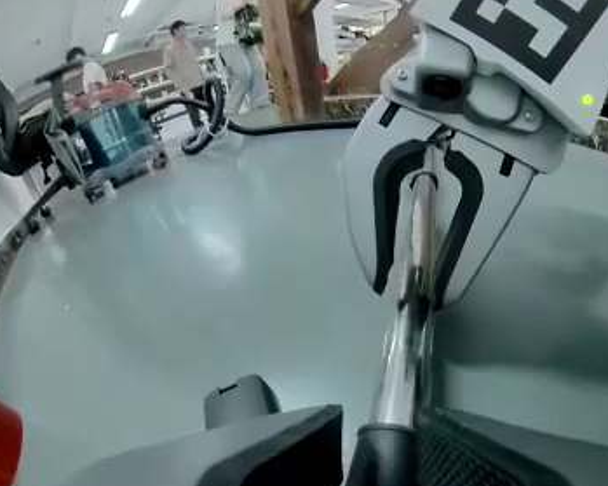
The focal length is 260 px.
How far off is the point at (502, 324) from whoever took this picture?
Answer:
Approximately 16.5 centimetres.
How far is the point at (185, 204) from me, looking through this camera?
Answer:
Depth: 61.7 centimetres.
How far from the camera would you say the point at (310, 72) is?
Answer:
106.0 centimetres or so.
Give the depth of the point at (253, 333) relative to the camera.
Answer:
23.4 centimetres.
